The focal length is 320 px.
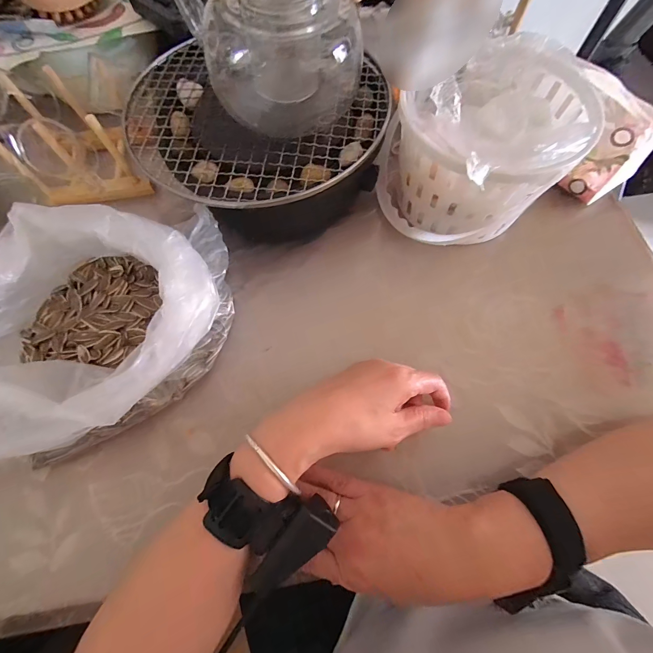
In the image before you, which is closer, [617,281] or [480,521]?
[480,521]

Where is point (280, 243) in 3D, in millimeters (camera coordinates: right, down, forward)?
(-56, -101, 394)

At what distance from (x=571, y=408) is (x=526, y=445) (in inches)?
2.40

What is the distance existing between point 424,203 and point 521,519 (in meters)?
0.29

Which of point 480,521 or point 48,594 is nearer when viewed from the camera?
point 480,521

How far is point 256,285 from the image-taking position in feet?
1.23

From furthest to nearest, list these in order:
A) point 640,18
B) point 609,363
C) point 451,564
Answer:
point 640,18 → point 609,363 → point 451,564

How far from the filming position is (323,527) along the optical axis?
0.747 feet

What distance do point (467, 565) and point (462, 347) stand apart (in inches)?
7.17

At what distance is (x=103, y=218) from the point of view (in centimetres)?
28.4

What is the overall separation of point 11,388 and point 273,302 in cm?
22.6

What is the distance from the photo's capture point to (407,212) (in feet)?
1.26

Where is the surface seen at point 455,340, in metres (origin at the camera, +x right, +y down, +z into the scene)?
(0.132, 0.014, 0.331)

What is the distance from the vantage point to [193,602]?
0.27m

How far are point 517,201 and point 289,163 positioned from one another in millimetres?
218

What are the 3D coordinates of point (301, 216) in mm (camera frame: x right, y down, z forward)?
(-30, -133, 391)

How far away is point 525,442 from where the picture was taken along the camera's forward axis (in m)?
0.30

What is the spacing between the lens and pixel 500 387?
31.4cm

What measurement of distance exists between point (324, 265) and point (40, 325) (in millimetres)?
298

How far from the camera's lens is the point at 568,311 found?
1.157ft

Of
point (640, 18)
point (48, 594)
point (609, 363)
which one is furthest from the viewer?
point (640, 18)

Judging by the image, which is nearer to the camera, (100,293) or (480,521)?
(480,521)

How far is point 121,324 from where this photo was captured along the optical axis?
30.9cm
